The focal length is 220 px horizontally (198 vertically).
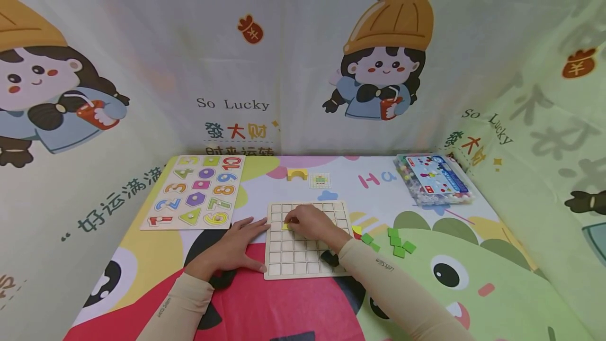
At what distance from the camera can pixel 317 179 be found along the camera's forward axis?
69.6 cm

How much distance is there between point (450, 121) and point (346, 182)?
405 mm

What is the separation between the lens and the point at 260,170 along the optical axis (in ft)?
2.344

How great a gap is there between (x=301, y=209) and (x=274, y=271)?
164 millimetres

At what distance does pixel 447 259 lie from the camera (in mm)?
525

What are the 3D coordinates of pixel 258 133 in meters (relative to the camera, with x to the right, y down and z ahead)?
(-0.157, -0.139, 0.750)

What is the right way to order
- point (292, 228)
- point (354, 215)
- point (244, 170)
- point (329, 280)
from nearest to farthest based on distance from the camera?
point (329, 280) → point (292, 228) → point (354, 215) → point (244, 170)

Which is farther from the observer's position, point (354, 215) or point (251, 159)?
point (251, 159)

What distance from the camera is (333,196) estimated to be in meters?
0.648

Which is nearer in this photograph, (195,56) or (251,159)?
(195,56)

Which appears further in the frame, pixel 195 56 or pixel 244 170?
pixel 244 170

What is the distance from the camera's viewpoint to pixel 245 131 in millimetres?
740

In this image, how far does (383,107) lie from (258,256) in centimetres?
58.0

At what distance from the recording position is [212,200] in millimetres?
615

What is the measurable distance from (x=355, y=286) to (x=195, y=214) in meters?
0.442

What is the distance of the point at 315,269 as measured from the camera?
50.0 centimetres

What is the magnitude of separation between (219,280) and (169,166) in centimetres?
45.2

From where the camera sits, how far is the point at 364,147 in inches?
32.18

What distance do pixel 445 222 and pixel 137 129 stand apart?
93.8 centimetres

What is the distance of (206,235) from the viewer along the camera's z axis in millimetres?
549

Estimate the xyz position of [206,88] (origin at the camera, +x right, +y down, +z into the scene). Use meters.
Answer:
(-0.277, -0.258, 0.624)

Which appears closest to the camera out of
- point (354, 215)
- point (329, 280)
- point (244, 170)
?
point (329, 280)

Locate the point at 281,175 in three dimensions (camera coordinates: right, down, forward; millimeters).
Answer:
(-72, 20, 698)
